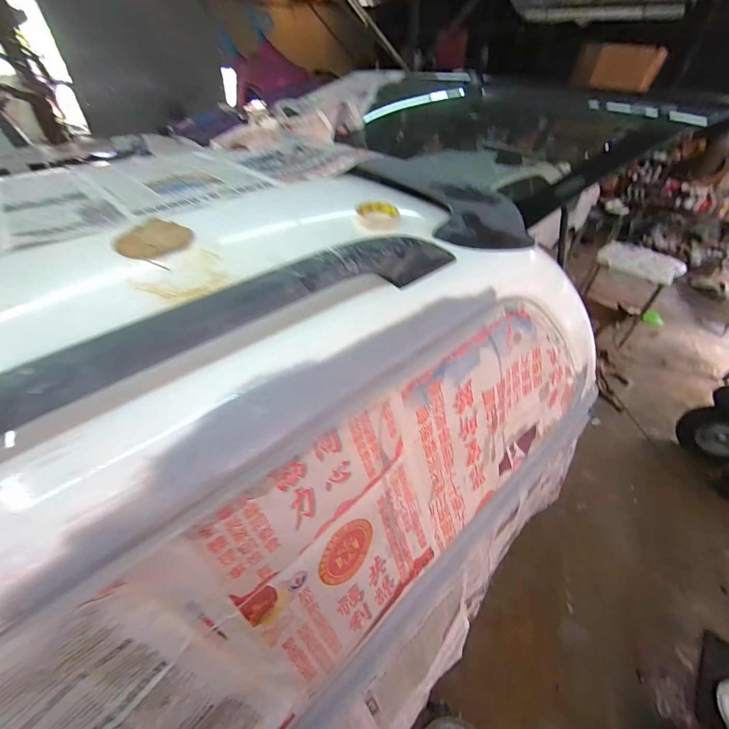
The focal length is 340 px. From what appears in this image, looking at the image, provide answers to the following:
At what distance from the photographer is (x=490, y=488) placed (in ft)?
2.370

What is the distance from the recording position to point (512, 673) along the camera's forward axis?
1748 mm

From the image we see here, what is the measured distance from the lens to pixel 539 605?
1.875 metres

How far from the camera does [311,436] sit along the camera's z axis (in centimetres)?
40.3

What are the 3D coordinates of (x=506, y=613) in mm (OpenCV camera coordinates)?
(794, 1387, 1880)

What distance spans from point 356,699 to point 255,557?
437 millimetres

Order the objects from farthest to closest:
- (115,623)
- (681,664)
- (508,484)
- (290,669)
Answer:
(681,664)
(508,484)
(290,669)
(115,623)

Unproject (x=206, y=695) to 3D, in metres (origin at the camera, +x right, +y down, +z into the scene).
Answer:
(-0.174, 0.365, 0.371)

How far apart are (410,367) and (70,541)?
40.0 cm

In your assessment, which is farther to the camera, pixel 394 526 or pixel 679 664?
pixel 679 664

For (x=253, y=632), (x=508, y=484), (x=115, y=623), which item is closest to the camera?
(x=115, y=623)

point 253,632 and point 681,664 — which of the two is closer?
point 253,632

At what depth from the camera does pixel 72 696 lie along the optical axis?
294 millimetres

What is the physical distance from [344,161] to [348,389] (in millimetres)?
725

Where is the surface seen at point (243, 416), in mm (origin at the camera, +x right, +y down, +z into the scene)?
(-126, 55, 353)

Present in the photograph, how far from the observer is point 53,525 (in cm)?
27.7

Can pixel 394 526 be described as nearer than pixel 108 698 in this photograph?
No

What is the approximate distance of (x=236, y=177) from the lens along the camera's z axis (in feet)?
2.630

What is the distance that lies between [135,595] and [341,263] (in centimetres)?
41.2

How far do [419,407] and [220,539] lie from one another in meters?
0.324

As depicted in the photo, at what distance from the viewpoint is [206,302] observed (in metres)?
0.369

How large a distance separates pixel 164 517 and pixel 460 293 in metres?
0.479

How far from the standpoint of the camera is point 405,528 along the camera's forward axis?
0.570 meters
